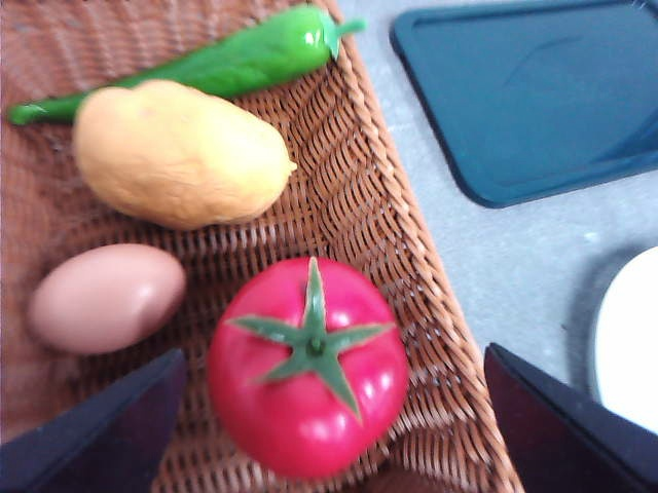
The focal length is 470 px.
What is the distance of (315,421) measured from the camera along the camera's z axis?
0.511 feet

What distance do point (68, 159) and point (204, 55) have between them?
90 millimetres

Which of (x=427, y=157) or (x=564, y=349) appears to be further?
(x=427, y=157)

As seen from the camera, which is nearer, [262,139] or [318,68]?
[262,139]

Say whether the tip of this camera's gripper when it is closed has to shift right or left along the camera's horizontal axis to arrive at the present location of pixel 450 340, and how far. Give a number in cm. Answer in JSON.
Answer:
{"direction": "right", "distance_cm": 4.6}

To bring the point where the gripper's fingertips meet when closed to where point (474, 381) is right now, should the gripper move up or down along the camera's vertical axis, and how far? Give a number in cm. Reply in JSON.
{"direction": "down", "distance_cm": 2.4}

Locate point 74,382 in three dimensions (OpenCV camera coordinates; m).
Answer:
(-0.116, 0.060, 0.207)

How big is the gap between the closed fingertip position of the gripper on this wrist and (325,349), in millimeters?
40

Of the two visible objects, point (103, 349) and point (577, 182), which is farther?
point (577, 182)

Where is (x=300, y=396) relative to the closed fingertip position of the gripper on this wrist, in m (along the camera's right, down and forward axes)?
(-0.013, 0.021, 0.034)

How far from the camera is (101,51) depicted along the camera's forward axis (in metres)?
0.249

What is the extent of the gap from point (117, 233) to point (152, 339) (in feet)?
0.188

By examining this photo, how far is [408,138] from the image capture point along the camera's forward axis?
309 millimetres

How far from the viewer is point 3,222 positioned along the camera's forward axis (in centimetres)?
19.9

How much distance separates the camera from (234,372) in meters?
0.163

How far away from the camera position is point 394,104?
0.317m

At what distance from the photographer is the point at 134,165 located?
0.644 ft

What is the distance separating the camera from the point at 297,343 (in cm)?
16.3

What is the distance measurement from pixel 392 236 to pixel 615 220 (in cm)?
19.0

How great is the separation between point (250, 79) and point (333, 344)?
5.93 inches

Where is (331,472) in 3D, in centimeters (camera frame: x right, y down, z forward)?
(-0.2, 7.9, 16.3)

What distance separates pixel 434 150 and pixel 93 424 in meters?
0.267

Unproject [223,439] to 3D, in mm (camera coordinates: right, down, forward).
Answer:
(-51, 88, 213)

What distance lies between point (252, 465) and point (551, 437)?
158mm

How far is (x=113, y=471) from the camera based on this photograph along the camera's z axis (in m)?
0.091

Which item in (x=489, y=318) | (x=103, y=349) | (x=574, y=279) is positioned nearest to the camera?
(x=103, y=349)

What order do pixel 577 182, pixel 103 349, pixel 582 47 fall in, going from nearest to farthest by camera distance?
1. pixel 103 349
2. pixel 577 182
3. pixel 582 47
